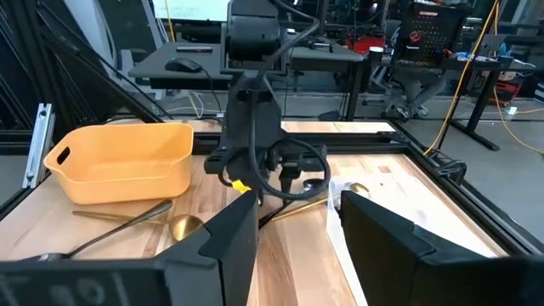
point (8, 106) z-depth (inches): 28.8
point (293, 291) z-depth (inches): 12.8
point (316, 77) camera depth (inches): 137.4
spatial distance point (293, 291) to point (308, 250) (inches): 2.6
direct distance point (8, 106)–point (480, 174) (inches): 110.3
